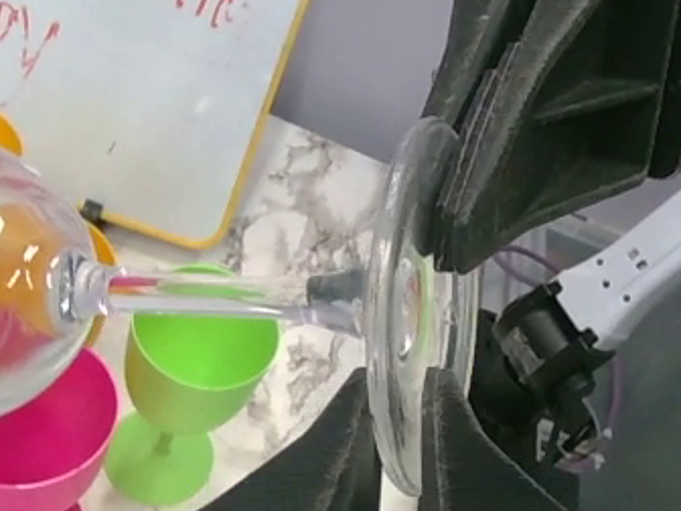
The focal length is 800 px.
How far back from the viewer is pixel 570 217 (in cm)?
91.8

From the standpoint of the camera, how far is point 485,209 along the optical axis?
0.16 metres

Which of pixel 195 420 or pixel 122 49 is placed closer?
pixel 195 420

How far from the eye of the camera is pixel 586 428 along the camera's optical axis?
0.67 m

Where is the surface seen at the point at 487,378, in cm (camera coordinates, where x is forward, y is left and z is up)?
(66.8, -12.6, -10.5)

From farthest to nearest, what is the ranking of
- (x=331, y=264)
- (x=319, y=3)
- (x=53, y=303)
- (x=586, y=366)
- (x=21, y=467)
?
(x=319, y=3)
(x=331, y=264)
(x=586, y=366)
(x=21, y=467)
(x=53, y=303)

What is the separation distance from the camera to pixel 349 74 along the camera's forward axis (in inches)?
33.91

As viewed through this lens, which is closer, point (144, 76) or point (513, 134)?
point (513, 134)

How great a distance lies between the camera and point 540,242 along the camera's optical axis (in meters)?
0.87

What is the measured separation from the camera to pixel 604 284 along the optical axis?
570mm

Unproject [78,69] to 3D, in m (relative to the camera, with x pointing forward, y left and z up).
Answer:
(0.644, 0.200, 0.142)

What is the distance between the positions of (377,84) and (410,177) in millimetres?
733

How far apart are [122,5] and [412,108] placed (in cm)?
34.4

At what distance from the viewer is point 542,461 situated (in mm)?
674

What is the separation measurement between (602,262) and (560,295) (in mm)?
40

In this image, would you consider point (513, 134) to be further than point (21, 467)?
No

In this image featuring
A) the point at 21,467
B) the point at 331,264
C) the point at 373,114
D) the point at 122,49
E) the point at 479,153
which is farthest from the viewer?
the point at 373,114

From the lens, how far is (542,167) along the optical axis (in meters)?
0.18

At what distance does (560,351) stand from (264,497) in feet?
1.71

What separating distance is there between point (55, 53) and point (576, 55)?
54.4 centimetres

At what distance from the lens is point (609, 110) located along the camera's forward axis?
192 mm

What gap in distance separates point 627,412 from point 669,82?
0.63 m

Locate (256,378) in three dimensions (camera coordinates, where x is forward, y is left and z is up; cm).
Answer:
(45.5, 4.6, -6.9)
